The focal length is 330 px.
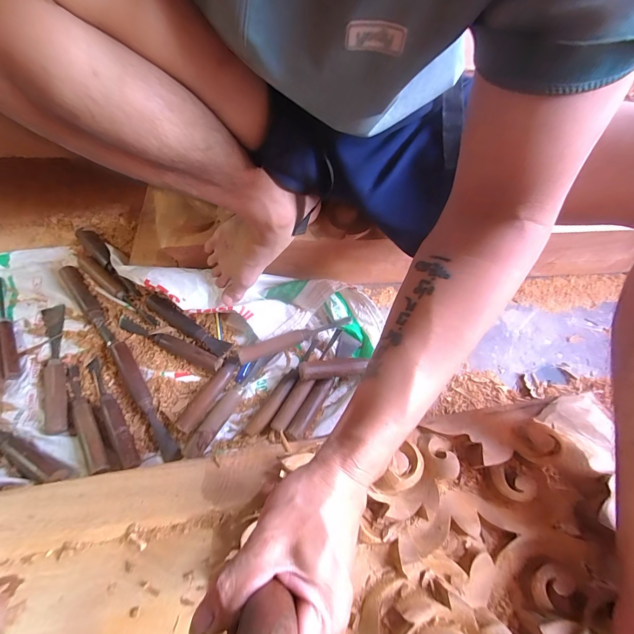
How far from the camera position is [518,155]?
197 millimetres

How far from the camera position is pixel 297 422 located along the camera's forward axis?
0.507 m

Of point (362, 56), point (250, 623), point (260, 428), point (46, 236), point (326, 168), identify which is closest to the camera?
point (250, 623)

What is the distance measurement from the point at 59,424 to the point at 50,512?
20.8 centimetres

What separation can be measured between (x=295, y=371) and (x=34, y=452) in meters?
0.418

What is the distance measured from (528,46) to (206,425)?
537 millimetres

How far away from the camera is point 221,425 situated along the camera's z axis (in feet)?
1.701

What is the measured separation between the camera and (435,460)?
381 mm

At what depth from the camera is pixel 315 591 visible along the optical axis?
0.172 metres

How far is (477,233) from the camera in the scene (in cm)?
22.9

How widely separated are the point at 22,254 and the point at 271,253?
0.555 meters

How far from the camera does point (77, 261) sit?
2.078ft

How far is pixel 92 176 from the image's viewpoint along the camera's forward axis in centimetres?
77.2

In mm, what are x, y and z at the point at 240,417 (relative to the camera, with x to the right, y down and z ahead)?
(-128, 167, 542)

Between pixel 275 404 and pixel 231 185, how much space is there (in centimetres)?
34.3

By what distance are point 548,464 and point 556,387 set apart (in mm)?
288

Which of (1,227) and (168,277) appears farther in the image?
(1,227)

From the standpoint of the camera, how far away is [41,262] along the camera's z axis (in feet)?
2.097

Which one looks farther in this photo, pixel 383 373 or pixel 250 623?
pixel 383 373

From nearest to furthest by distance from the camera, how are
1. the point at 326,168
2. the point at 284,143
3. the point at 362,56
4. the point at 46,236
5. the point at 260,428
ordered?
the point at 362,56, the point at 284,143, the point at 326,168, the point at 260,428, the point at 46,236

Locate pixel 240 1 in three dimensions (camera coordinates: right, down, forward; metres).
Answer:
(-0.040, -0.166, 0.171)

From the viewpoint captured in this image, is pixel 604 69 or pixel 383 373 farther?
pixel 383 373

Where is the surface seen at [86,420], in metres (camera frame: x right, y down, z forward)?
(-0.363, 0.162, 0.512)
